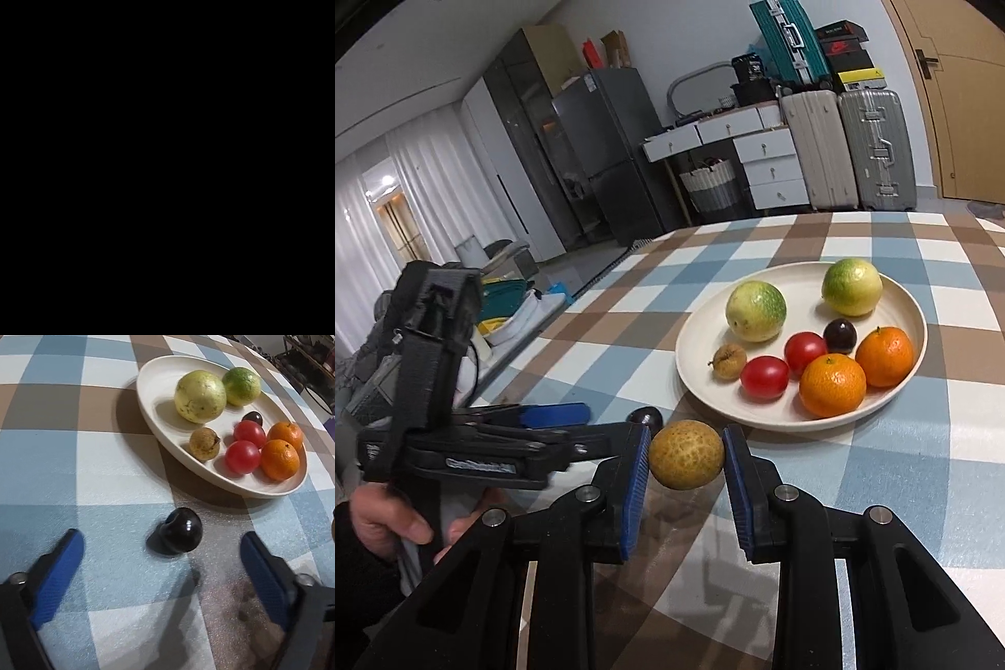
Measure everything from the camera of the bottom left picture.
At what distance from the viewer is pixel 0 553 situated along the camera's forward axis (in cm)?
10.2

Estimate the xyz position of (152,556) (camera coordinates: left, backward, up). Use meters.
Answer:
(0.009, -0.137, -0.034)

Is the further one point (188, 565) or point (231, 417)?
point (231, 417)

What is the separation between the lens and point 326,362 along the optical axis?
1022 millimetres

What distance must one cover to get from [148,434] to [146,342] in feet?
0.679

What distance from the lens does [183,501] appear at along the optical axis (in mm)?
165

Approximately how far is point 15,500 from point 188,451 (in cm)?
13.8

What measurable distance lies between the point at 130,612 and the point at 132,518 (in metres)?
0.059

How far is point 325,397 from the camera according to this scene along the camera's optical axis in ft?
3.833

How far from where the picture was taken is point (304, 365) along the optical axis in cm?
128.3

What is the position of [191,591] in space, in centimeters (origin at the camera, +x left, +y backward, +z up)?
(-1.5, -13.4, -5.6)

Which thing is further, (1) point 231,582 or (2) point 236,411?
(2) point 236,411

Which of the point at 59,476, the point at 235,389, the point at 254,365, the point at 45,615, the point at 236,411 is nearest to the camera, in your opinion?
the point at 45,615

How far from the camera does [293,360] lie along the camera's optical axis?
1.351 m

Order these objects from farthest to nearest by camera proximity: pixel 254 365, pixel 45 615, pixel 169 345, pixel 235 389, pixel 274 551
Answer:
pixel 254 365
pixel 169 345
pixel 235 389
pixel 274 551
pixel 45 615

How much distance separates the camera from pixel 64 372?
0.624ft

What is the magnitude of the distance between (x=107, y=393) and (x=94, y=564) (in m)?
0.158

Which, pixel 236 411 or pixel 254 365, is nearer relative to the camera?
pixel 236 411

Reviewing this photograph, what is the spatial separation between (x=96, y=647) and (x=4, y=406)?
0.194 metres

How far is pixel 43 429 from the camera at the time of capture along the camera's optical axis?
151mm

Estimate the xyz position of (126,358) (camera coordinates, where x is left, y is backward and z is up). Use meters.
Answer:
(0.050, -0.239, 0.178)

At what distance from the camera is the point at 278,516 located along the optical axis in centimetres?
19.3
